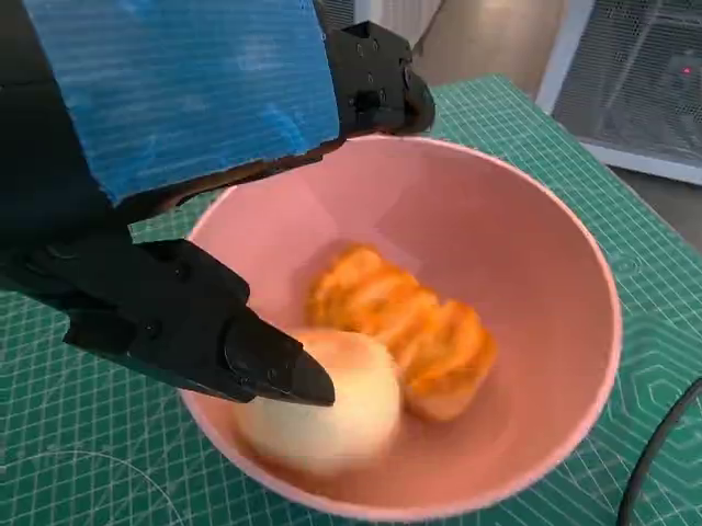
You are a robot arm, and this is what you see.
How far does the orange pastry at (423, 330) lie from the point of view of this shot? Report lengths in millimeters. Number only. 214
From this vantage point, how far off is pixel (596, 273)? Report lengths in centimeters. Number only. 19.7
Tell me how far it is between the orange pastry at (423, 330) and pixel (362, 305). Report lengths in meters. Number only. 0.034
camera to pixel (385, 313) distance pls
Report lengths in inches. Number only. 8.6
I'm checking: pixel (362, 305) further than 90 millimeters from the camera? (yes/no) Yes
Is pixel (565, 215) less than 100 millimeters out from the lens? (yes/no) No
